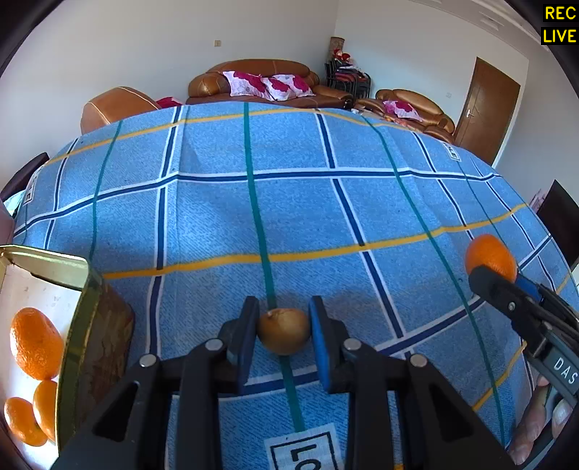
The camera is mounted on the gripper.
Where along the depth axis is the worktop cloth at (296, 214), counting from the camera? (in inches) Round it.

7

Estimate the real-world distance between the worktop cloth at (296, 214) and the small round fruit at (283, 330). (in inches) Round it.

4

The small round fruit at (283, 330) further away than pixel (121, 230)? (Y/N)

N

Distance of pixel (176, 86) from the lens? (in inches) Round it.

65

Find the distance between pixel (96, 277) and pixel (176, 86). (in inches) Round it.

100

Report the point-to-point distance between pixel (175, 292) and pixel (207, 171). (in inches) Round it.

4

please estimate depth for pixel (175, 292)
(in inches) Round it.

5

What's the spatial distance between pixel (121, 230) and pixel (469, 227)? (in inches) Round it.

14

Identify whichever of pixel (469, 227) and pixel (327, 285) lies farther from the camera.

pixel (469, 227)

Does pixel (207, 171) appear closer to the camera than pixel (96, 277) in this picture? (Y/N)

N

